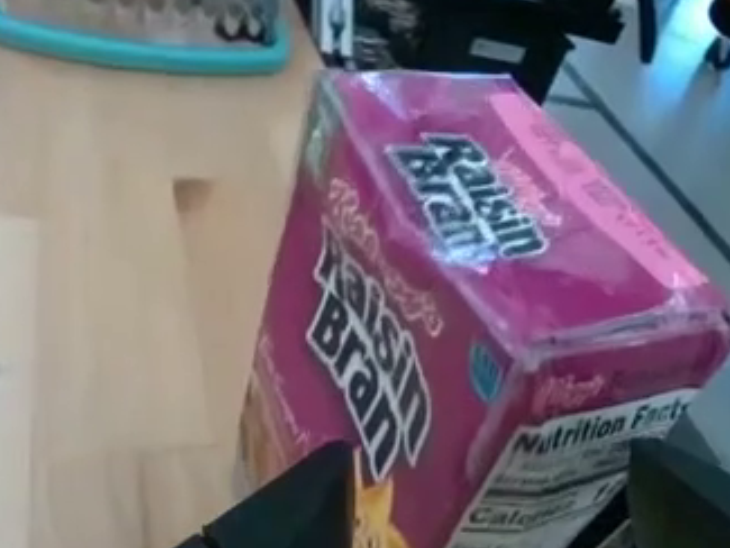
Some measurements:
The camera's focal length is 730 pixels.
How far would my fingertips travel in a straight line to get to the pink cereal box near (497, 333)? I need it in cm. 2.5 centimetres
